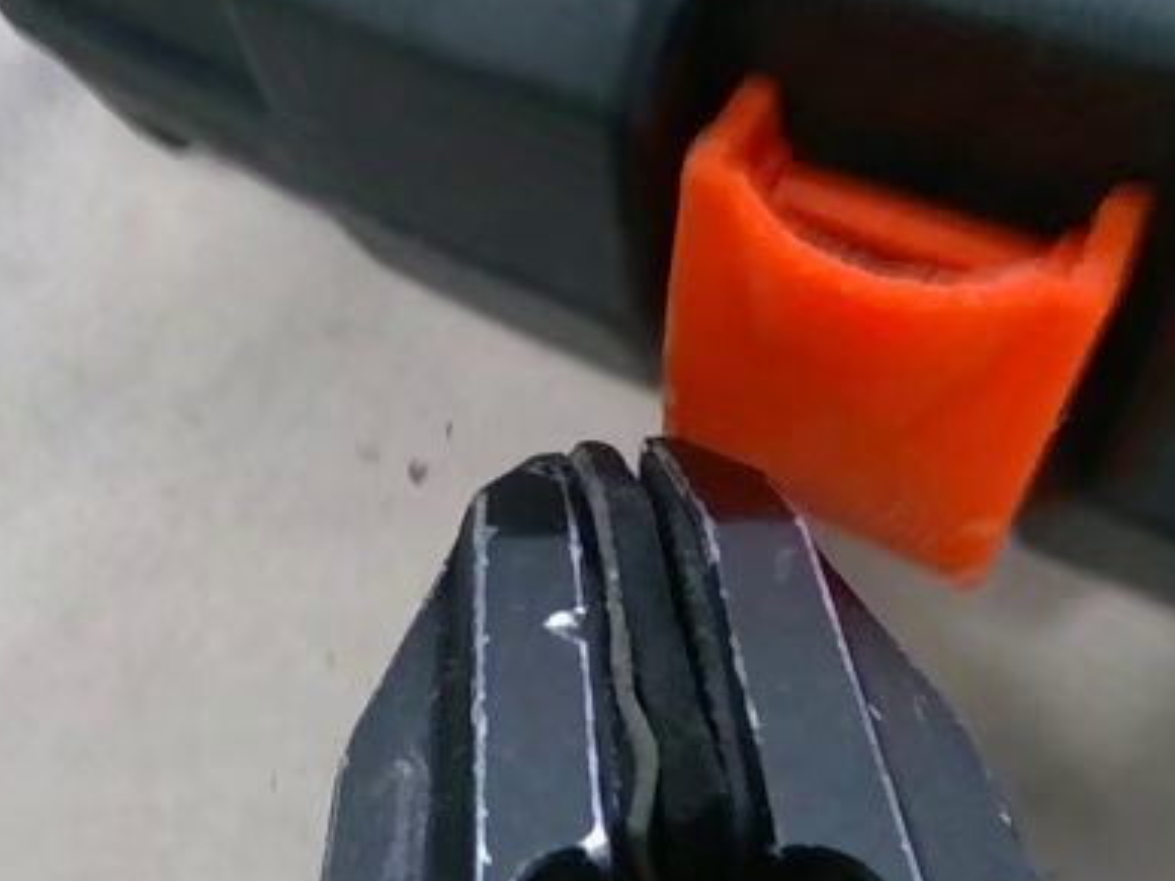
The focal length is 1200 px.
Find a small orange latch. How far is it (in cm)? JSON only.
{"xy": [882, 347], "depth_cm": 7.8}
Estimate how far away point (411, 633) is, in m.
0.070
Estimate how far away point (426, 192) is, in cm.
10.5
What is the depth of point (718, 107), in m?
0.086
